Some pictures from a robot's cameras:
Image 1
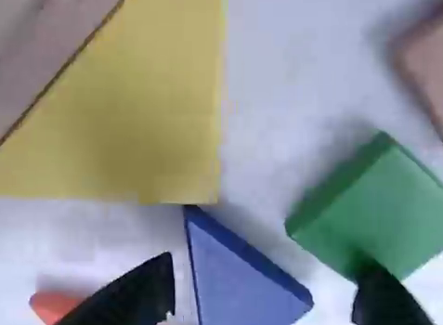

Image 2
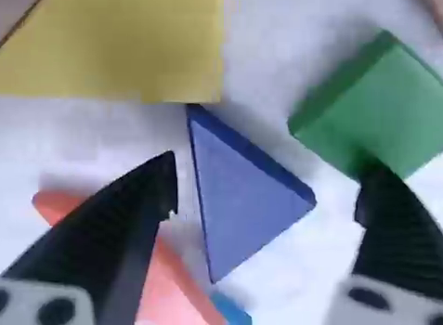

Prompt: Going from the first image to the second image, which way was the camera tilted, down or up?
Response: Down.

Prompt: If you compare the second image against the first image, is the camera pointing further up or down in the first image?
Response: Up.

